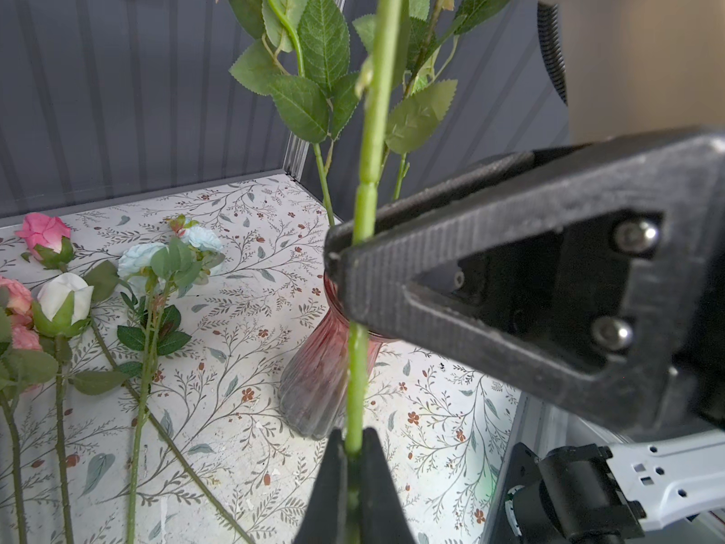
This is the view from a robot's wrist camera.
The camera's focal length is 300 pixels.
* **depth of point (35, 150) (inches):** 16.4
* **nearer item, point (85, 322) vs point (186, 298):** point (85, 322)
* **point (77, 304) to the red vase at (311, 377) straight line (inches):** 10.8
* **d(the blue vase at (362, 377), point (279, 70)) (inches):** Not in view
* **leaves (x, y):** (320, 41)
